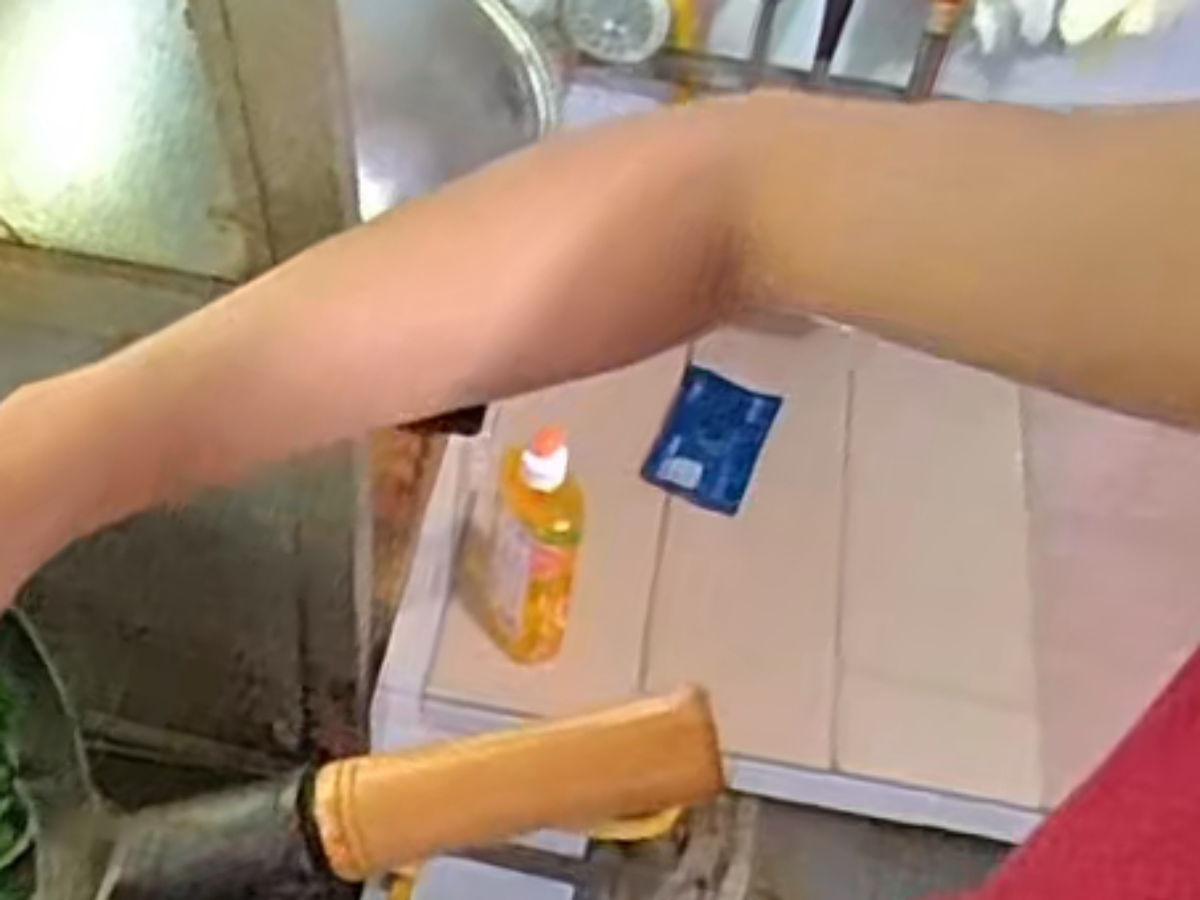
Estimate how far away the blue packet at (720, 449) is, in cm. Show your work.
Opposite edges: (735, 380), (687, 503)
Actual size ≈ 10.3 cm
Apparent size = √((735 − 687)² + (503 − 380)²) = 132 px
Focal length ≈ 1560 px
Distance from the camera = focal length × actual size / apparent size = 1560 × 10.3 / 132 = 121.7 cm
